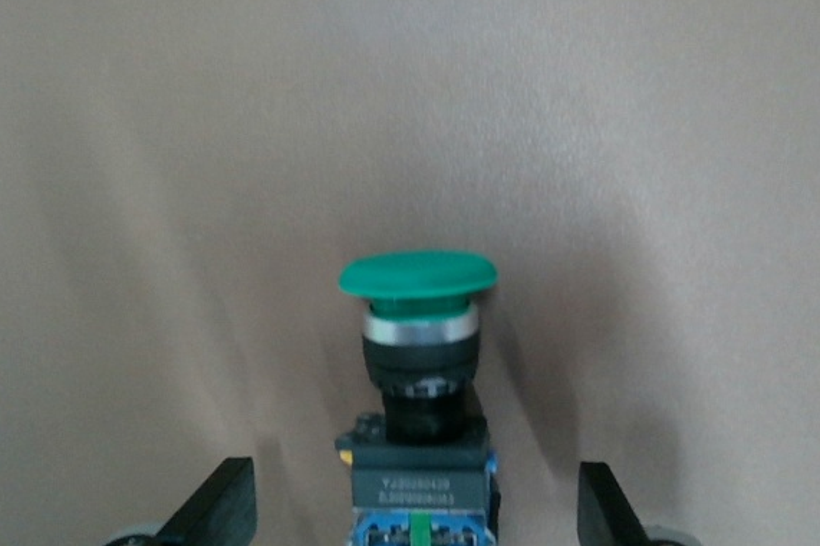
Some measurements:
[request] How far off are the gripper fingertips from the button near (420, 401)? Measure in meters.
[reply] 0.045 m
